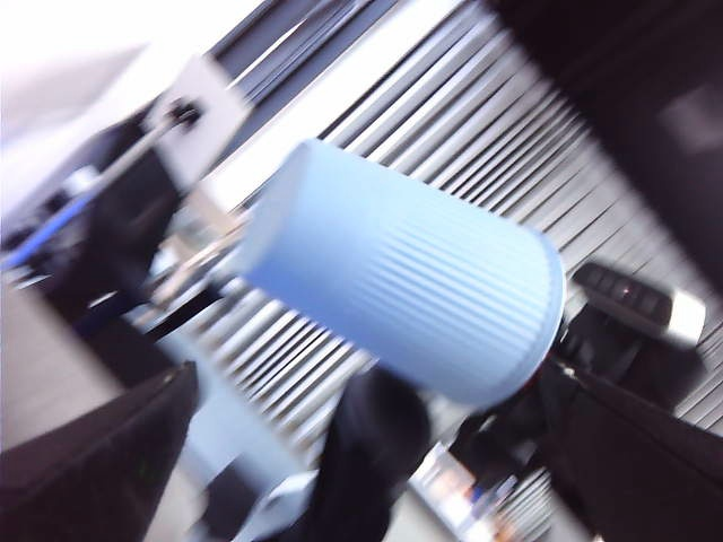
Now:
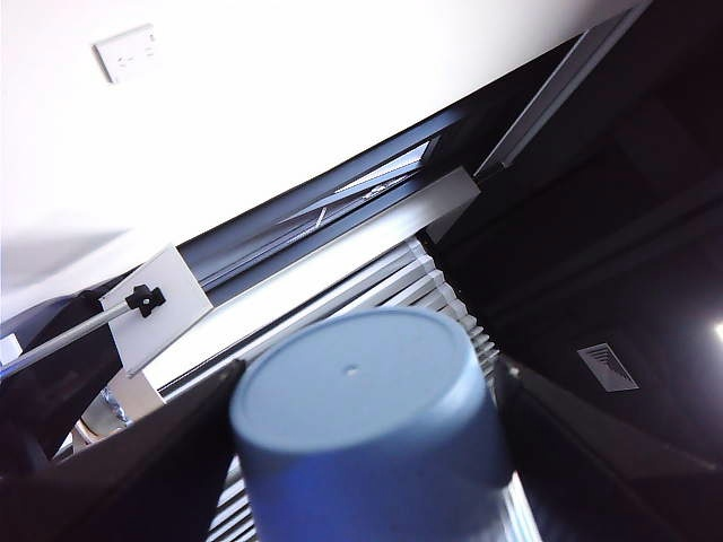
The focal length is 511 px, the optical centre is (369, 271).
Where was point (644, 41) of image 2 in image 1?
out of view
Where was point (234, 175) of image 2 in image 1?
out of view
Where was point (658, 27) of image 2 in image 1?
out of view
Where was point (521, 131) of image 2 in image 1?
out of view
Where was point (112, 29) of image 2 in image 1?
out of view
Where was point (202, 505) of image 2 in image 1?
on the gripper
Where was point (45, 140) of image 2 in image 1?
out of view
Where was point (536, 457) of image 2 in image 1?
on the gripper
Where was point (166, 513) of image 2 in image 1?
on the gripper
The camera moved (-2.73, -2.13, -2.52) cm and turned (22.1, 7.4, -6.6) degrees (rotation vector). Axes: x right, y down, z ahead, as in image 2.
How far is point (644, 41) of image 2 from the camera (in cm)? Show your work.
Match in image 1: out of view, so can't triangulate
Depth by eye ≈ 209.4 cm
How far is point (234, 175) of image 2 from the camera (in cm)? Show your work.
Match in image 1: out of view, so can't triangulate
Depth by eye ≈ 133.0 cm
